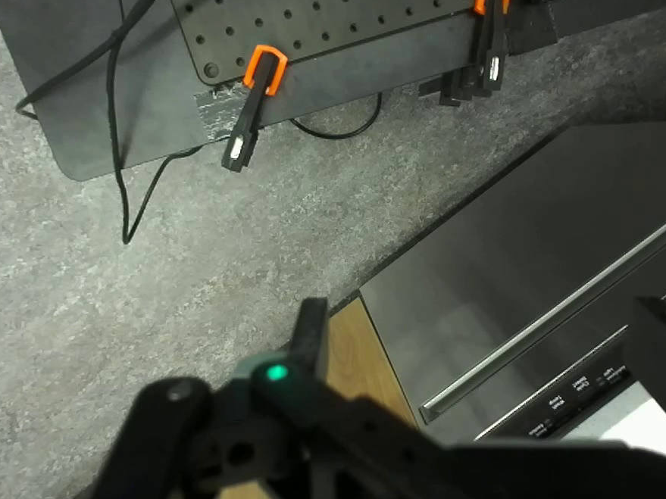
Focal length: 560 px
So how much further back is the spot at pixel (214, 202) than the dark dishwasher at (526, 261), then?
=> By about 47.9 cm.
the depth at the black cart at (130, 117)?
=> Looks like 49.2 cm.
How far does the camera sit from the spot at pixel (153, 322)?
=> 129.1 cm from the camera.
depth of the spot at pixel (42, 0)
=> The camera is 46.3 cm from the spot at pixel (42, 0).
How far back from the lens is the spot at pixel (167, 112)?
=> Estimated at 49.3 cm.
Depth reading at the spot at pixel (278, 107)?
=> Depth: 50.7 cm.
Distance of the spot at pixel (328, 71) from the lens?
=> The depth is 50.9 cm.
Measure the dark dishwasher at (526, 261) to the spot at pixel (278, 107), straight line.
=> roughly 44.0 cm
